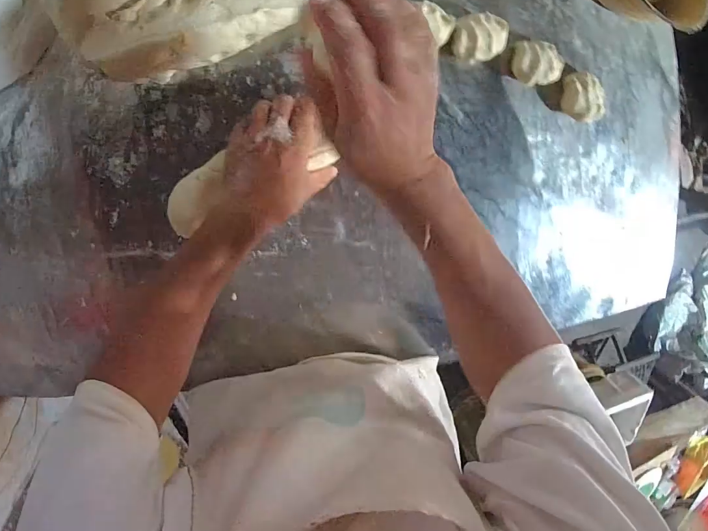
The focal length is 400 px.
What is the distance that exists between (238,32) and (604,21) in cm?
53.4

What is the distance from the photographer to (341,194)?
48.3cm

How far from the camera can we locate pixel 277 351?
52.9cm

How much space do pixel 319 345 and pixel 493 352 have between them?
10.95 inches

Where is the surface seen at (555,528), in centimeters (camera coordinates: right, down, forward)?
(12.3, 16.4, 18.4)

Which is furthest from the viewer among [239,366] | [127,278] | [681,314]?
[681,314]

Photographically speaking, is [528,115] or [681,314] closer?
[528,115]

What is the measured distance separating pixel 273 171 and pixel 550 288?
443mm

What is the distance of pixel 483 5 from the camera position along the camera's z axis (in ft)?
1.376

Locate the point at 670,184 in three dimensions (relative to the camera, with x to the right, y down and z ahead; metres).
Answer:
(0.570, -0.145, 0.544)

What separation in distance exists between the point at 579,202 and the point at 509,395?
381 mm

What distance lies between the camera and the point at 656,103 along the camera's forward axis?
0.494m

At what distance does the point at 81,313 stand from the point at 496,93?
648mm

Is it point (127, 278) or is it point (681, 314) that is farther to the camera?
point (681, 314)

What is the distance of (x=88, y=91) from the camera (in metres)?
0.386

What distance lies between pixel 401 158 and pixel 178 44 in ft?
0.847

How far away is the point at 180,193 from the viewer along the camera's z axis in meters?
0.407

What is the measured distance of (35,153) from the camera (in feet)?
1.279

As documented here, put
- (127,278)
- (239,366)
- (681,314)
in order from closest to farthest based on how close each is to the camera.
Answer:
(127,278) → (239,366) → (681,314)

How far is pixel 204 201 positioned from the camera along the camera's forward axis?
0.402 meters

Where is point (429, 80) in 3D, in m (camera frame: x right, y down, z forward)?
(0.051, -0.127, 0.251)

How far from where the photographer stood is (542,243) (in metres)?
0.537
